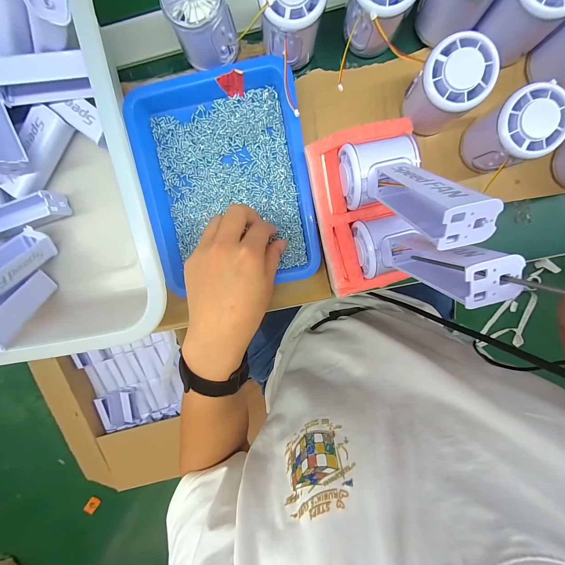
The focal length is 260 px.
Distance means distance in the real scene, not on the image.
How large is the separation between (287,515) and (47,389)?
2.910 ft

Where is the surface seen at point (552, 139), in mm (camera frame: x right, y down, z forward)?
(224, -119, 217)

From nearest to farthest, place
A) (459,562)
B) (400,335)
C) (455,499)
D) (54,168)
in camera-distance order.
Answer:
1. (459,562)
2. (455,499)
3. (54,168)
4. (400,335)

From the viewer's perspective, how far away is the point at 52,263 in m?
0.313

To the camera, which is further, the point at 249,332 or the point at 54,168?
the point at 54,168

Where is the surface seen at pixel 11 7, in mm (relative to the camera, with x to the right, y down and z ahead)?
(-224, -228, 214)

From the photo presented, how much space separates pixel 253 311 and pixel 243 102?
0.220m

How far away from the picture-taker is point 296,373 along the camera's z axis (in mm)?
361

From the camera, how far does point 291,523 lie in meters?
0.196

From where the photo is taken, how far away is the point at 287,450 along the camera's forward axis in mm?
249

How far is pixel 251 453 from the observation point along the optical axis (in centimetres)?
27.5

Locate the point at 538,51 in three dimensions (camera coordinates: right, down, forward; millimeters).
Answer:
(236, -213, 240)

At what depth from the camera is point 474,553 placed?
0.141 m

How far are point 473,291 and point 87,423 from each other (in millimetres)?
987

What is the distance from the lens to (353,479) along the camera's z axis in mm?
198

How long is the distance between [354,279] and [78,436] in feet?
3.131

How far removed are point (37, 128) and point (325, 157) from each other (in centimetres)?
29.3

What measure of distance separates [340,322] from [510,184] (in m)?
0.249

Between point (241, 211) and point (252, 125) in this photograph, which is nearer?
point (241, 211)

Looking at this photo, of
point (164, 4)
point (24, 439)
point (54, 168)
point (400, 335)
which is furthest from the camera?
point (24, 439)

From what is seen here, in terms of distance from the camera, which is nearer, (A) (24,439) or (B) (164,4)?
(B) (164,4)

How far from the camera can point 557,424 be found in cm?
19.9

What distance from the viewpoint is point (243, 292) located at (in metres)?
0.218
